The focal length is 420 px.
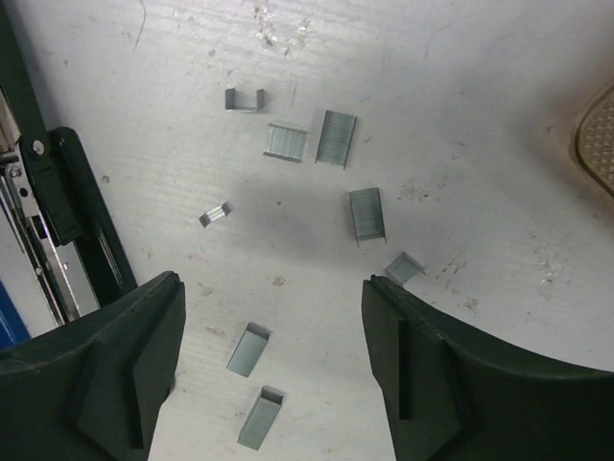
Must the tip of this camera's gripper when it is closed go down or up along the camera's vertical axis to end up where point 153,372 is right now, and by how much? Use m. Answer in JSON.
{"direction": "down", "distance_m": 0.020}

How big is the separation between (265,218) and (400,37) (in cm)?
9.3

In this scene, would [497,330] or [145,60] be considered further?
[497,330]

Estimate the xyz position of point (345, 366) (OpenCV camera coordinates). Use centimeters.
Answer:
(2.0, 7.0, 21.6)

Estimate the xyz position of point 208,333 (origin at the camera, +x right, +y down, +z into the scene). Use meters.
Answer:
(-0.051, 0.054, 0.214)

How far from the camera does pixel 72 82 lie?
0.174m

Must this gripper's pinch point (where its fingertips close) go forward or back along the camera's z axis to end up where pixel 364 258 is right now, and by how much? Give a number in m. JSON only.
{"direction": "forward", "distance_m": 0.046}

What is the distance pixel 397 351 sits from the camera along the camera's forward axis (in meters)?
0.106

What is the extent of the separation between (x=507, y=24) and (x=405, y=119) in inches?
1.92

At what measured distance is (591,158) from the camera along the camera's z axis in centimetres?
12.6

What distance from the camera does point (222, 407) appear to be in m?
0.230

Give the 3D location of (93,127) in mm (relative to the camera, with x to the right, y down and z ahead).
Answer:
(-96, -46, 180)

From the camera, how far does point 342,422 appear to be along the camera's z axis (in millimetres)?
228

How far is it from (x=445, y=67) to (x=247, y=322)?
0.477 ft

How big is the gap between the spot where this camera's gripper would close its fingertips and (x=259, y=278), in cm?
5.4

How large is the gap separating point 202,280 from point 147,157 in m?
0.065

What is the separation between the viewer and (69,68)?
17.2cm

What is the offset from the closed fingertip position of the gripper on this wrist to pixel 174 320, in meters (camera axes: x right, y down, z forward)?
(-0.030, 0.011, -0.018)

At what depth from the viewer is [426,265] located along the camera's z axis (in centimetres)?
19.4

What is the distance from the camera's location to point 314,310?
20.6cm

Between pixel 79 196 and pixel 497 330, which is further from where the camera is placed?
pixel 497 330

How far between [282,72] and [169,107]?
2.00 inches

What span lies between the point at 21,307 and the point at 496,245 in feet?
0.799

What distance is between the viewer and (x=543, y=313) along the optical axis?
19.9 cm
